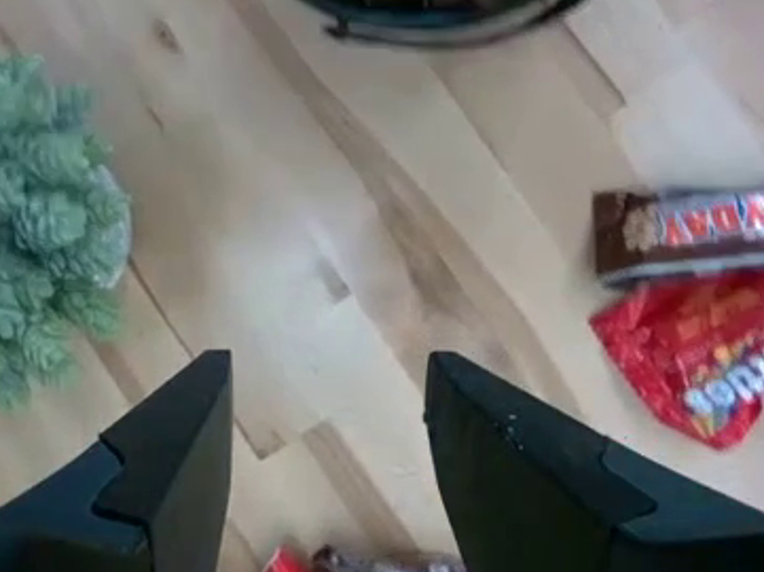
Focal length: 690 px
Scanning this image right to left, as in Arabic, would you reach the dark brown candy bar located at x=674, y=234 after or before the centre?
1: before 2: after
1
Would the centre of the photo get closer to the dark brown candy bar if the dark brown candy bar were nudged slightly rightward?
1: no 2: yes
1
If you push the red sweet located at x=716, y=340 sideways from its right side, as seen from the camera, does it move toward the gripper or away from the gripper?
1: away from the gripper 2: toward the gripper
2
